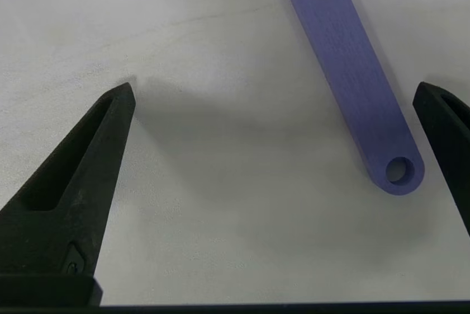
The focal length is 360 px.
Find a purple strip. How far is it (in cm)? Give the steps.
Position in the image: (326, 12)
Edges: (330, 88), (380, 65)
Size in pixels = √((380 - 330)² + (88 - 65)²) = 55 px
Real size ≈ 1.9 cm
Depth = focal length × real size / size in pixels = 360 × 1.9 / 55 = 12.4 cm
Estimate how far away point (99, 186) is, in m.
0.089
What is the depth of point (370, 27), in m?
0.133
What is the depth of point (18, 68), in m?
0.130
